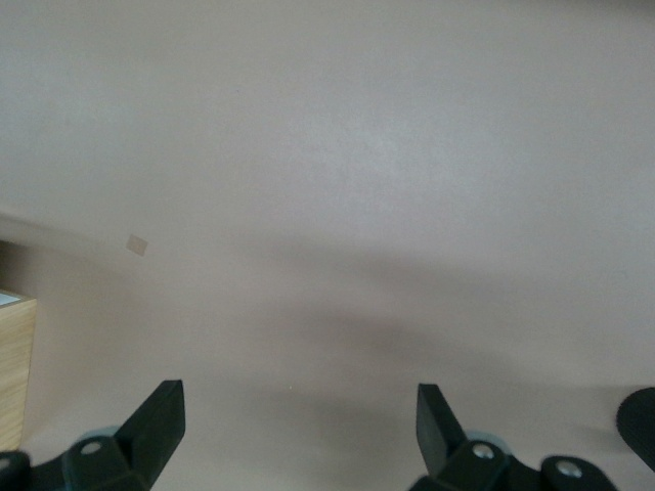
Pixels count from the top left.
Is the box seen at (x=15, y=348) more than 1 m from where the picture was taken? no
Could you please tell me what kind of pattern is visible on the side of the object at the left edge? It has a light wood-grain pattern.
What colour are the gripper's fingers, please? The gripper's fingers are black.
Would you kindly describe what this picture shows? A mostly bare, pale surface with soft shadows is seen from above two dark gripper fingers, with part of a wooden box-like object at the left edge, a small tan square mark, and a dark rounded object at the right edge.
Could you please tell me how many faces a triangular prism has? Five faces
